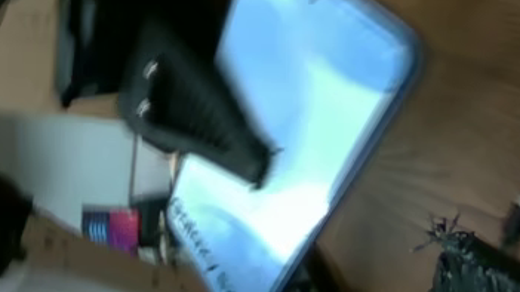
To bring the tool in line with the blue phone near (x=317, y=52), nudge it right.
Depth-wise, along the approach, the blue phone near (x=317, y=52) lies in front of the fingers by 2.7 in.
